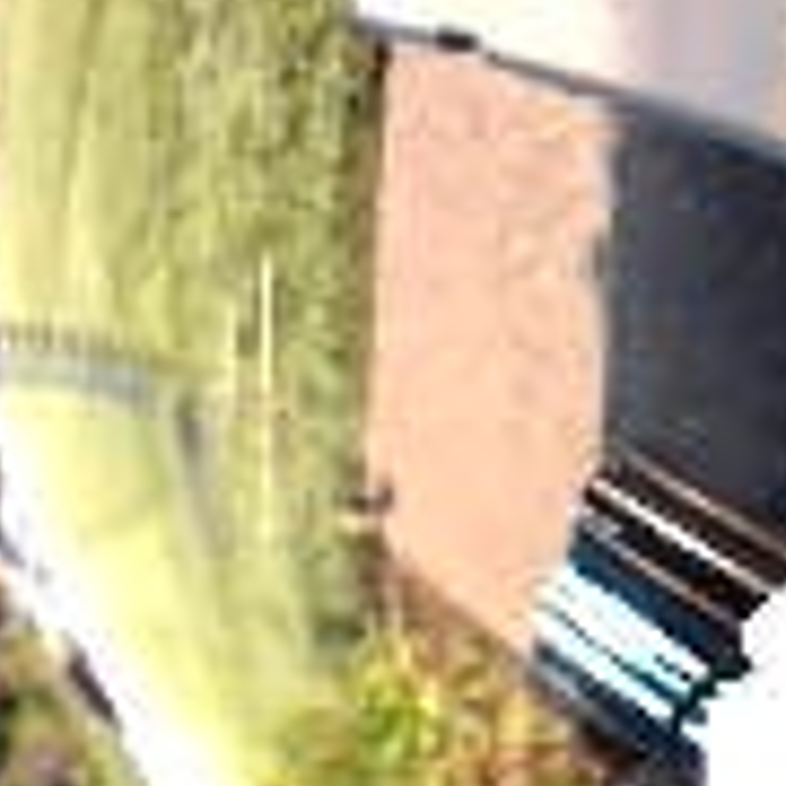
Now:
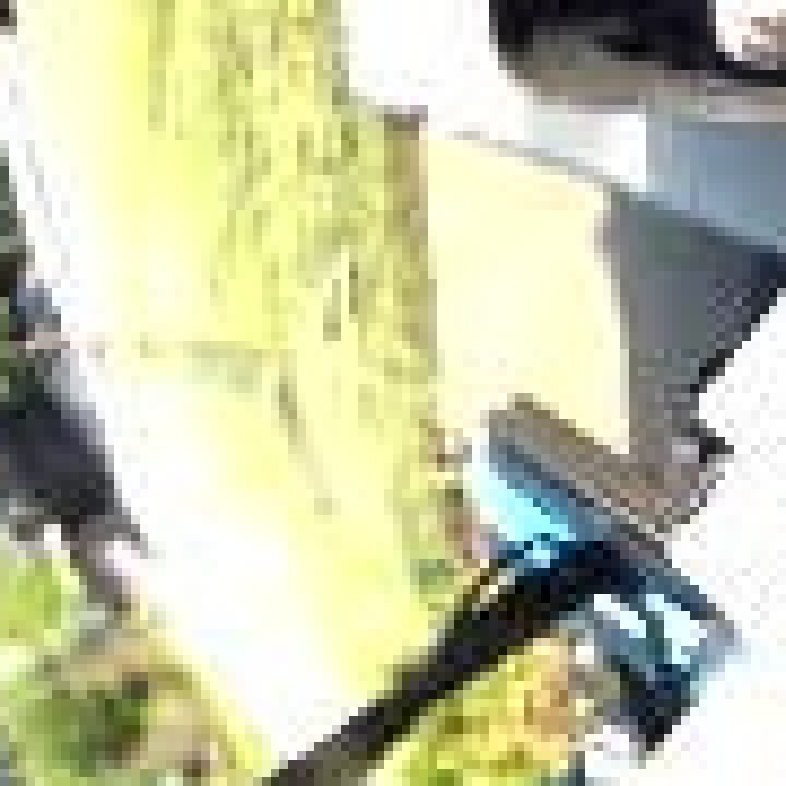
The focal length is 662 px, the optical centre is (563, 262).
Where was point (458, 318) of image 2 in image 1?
[398, 342]
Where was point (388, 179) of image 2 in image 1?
[337, 174]
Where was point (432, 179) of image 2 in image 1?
[388, 177]
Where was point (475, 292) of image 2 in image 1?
[423, 313]
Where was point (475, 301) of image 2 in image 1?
[422, 324]
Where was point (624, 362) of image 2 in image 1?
[603, 406]
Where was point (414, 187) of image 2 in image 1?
[366, 186]
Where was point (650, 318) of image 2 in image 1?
[644, 356]
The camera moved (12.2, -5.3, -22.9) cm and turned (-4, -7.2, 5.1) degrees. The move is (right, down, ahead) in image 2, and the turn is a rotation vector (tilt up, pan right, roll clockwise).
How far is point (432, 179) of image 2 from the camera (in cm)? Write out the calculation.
Match in image 1: (388, 177)
Lens distortion: small
Corrected for the turn = (388, 177) rotated by (4, 7.2, -5.1) degrees = (464, 144)
Shift in y = 144 - 179 = -35 px
Pixels from centre = 144 - 262 = -118 px
Depth = (focal length * move down - pixels from centre * move ahead) / shift = (662 * (-5.3) - (-118) * (-22.9)) / (-35) = (-3508.6 - 2702.2) / (-35) = -6210.8 / (-35) = 177.5 cm
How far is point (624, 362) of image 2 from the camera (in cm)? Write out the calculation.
Match in image 1: (603, 406)
Lens distortion: small
Corrected for the turn = (603, 406) rotated by (4, 7.2, -5.1) degrees = (697, 352)
Shift in x = 697 - 624 = 73 px
Pixels from centre = 697 - 563 = 134 px
Depth = (focal length * move right - pixels from centre * move ahead) / shift = (662 * 12.2 - 134 * (-22.9)) / 73 = (8076.4 - (-3068.6)) / 73 = 11145 / 73 = 152.7 cm
